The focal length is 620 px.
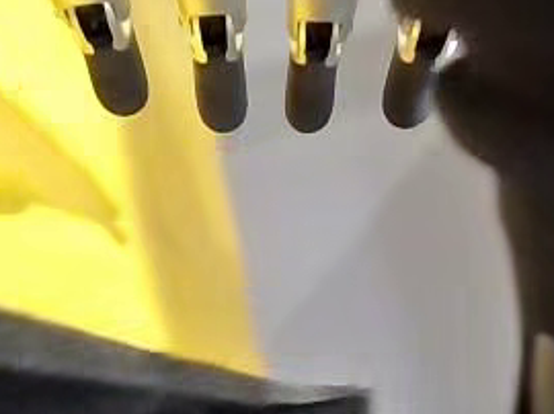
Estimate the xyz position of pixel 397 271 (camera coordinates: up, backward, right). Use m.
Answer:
(-0.067, -0.634, 0.125)

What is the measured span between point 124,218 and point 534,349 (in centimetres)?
15.9

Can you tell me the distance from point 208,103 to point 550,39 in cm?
10.0

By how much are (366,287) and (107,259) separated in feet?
1.546

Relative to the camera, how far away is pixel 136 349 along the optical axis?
92mm

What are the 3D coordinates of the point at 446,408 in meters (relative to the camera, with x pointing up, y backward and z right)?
(-0.199, -0.588, 0.167)

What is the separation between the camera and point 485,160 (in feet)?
0.214

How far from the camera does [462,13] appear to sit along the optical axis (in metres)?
0.059

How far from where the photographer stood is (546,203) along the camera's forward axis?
0.060m

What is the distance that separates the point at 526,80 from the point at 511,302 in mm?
604

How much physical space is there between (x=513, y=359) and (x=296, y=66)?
0.552 m

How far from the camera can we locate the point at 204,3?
116 mm

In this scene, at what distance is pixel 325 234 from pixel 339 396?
539mm

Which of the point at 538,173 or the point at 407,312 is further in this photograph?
the point at 407,312

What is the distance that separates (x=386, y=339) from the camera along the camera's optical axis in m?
0.615

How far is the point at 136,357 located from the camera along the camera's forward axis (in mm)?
90

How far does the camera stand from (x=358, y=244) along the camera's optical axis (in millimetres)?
647

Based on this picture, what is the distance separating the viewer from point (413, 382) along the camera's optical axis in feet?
1.967

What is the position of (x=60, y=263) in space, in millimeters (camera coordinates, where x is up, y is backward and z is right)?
(-15, -166, -57)
